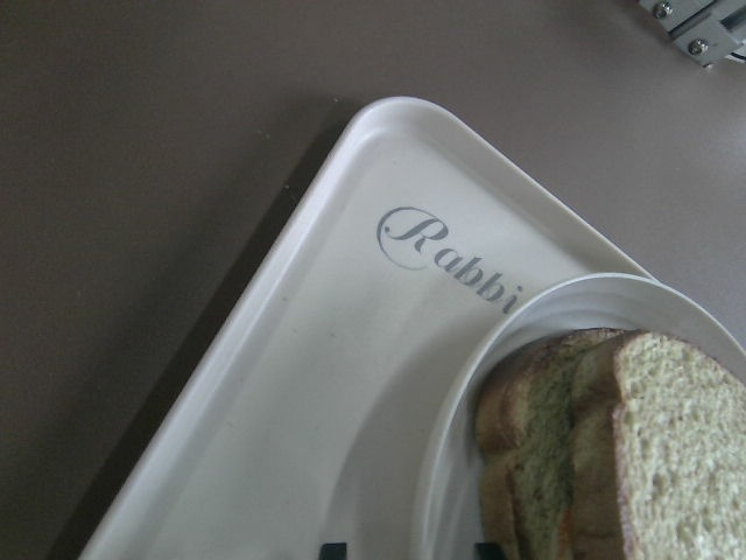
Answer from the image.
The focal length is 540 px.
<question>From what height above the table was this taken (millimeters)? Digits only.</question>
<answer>168</answer>
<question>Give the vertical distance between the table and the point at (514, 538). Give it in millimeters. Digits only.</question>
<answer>18</answer>
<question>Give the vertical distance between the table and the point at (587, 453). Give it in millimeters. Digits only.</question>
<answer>36</answer>
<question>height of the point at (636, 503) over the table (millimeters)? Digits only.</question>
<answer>48</answer>
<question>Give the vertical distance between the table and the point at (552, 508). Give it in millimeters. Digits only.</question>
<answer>27</answer>
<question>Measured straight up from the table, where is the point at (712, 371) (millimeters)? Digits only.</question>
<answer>37</answer>
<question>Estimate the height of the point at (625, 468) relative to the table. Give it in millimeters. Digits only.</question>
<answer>47</answer>
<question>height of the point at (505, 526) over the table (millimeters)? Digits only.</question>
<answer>15</answer>
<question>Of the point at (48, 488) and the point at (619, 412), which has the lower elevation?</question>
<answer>point at (48, 488)</answer>
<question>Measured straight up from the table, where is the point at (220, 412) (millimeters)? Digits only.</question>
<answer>0</answer>
